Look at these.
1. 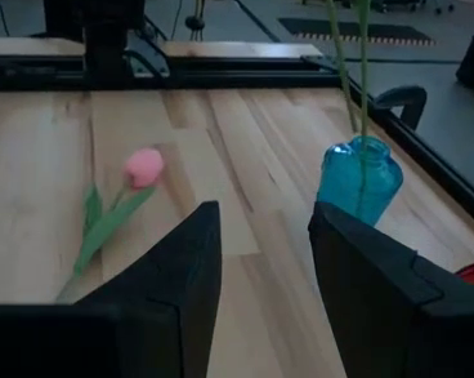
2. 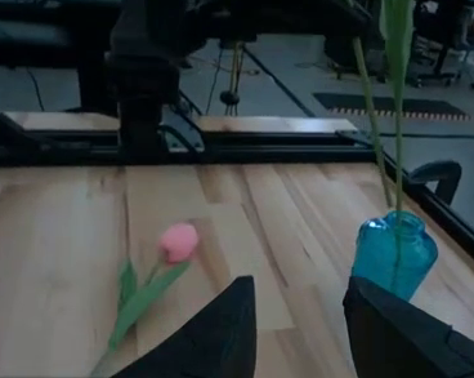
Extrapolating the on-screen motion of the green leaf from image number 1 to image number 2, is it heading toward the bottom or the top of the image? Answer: the bottom
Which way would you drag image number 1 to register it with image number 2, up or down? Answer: down
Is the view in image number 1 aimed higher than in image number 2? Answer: no
